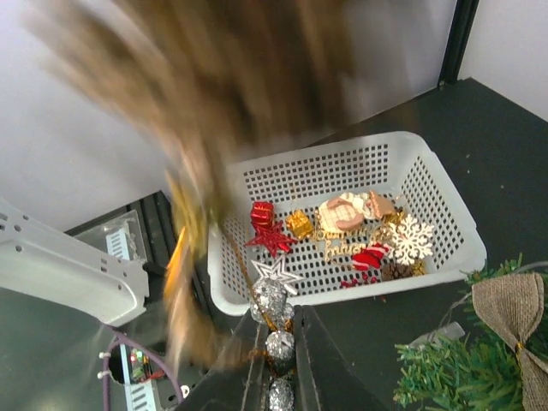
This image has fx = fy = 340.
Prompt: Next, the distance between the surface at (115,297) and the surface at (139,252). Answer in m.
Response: 0.281 m.

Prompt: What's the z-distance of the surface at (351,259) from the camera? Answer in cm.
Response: 53.3 cm.

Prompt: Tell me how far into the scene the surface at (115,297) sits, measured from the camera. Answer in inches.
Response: 14.0 in.

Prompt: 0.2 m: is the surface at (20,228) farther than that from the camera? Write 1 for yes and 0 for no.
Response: 1

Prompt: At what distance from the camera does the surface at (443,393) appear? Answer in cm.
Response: 24.4 cm.

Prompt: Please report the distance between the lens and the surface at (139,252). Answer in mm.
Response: 626 mm.

